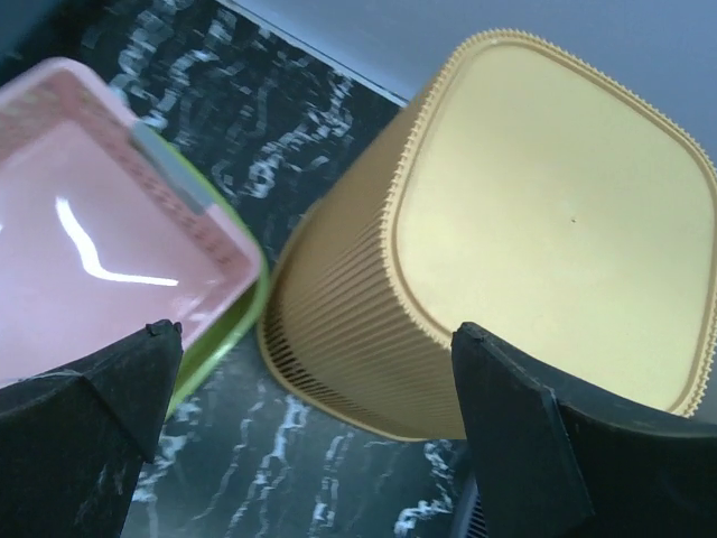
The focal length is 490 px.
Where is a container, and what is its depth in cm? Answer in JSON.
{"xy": [523, 215], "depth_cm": 25.1}
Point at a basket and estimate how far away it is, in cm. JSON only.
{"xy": [48, 234], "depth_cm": 41.2}
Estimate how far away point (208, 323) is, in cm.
36.8
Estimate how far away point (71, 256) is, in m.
0.42
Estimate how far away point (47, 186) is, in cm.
41.0
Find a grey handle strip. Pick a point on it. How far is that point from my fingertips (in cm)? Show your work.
Where the fingertips would meet: pixel (312, 331), depth ≈ 14.9 cm
Grey handle strip: pixel (177, 174), depth ≈ 36.5 cm
Ahead = object depth − fingertip depth = 36.5 − 14.9 = 21.6 cm
Right of the fingertips ≈ -11.3 cm
Down from the fingertips ≈ -9.3 cm
Straight-line distance = √(ahead² + right² + down²) = √(21.6² + (-11.3)² + (-9.3)²) = 26.1 cm
